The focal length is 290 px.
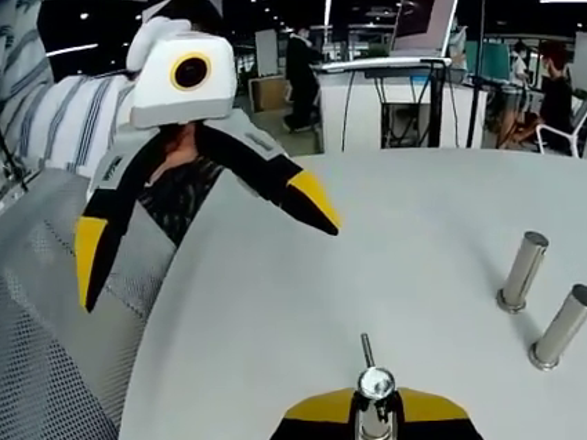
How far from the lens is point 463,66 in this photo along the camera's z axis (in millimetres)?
1545

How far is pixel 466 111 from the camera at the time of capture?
1606 mm

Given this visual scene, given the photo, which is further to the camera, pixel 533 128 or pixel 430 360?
pixel 533 128

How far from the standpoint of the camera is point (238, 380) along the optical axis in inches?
6.68

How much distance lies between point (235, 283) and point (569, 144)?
2354 mm

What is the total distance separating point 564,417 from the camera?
0.284 feet

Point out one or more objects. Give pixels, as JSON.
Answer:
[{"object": "mesh chair", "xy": [25, 380]}, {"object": "thin cotter pin", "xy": [368, 349]}]

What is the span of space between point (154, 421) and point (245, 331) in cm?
9.8

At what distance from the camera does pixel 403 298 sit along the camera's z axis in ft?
0.674

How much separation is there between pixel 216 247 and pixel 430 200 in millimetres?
257

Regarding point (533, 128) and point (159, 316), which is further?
point (533, 128)

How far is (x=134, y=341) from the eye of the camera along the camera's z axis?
23.2 centimetres

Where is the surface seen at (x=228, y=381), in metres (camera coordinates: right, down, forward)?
(-0.048, 0.103, 0.169)

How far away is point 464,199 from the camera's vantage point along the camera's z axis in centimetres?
32.4

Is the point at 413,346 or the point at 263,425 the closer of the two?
the point at 263,425

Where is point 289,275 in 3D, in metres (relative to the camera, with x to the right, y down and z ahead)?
(-0.004, 0.048, 0.252)

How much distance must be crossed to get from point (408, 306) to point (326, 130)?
191.0 cm

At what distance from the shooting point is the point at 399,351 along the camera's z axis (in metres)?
0.167
